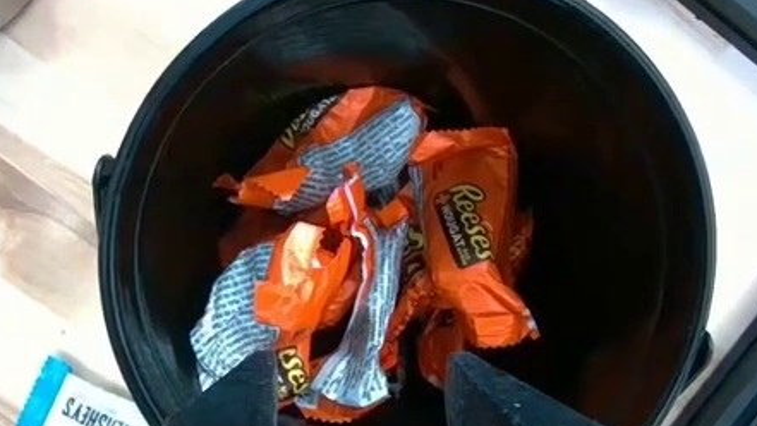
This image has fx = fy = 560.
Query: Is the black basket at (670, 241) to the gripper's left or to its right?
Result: Right.
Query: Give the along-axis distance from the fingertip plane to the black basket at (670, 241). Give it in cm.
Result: Roughly 4.2 cm.
